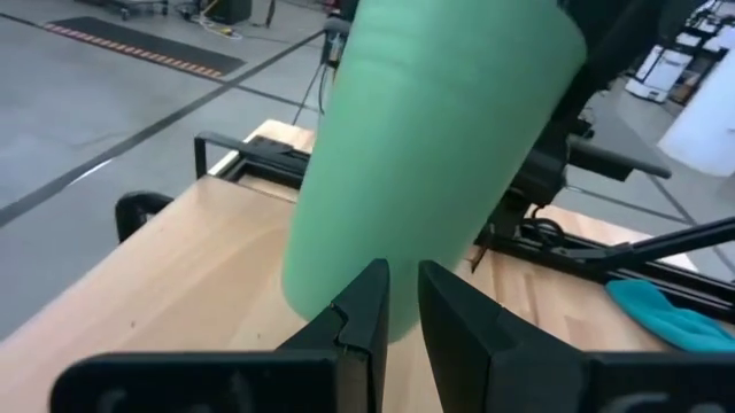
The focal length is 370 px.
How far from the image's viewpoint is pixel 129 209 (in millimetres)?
381

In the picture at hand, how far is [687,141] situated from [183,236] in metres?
4.275

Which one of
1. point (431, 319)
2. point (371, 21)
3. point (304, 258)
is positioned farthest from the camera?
point (304, 258)

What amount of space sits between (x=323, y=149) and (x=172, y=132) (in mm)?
2060

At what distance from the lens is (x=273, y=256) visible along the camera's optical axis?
216 mm

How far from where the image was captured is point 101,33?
259.4cm

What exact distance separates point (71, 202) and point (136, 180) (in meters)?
0.238

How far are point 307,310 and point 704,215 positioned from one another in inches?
135.09

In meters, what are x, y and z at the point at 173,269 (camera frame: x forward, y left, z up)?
(0.192, 0.102, -0.031)

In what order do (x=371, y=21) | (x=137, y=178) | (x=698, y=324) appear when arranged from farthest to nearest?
(x=137, y=178)
(x=698, y=324)
(x=371, y=21)

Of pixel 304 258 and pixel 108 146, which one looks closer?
pixel 304 258

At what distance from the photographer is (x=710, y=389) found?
1.40 inches

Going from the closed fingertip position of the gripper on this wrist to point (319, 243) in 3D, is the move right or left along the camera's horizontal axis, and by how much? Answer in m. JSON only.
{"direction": "left", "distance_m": 0.028}

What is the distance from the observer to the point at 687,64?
3.991 meters

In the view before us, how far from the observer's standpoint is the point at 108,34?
262.4cm

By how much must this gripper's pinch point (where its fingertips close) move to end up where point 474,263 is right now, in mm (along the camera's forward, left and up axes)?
(366, -123, -49)

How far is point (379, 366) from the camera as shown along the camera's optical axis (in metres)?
0.072

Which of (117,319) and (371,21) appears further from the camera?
(117,319)

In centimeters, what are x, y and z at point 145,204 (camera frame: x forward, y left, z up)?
(38.3, 23.4, 0.6)

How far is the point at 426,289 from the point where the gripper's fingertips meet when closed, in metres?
0.016

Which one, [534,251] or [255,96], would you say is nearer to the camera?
[534,251]

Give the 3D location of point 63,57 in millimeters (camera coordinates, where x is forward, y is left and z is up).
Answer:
(2250, 1879, 933)

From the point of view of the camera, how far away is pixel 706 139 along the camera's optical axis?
3156mm

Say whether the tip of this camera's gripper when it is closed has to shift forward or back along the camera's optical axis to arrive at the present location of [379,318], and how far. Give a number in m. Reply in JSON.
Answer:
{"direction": "back", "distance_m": 0.038}

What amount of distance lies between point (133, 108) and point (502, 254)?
216.9 cm

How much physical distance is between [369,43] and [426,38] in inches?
0.75

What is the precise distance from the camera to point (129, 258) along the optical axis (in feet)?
0.626
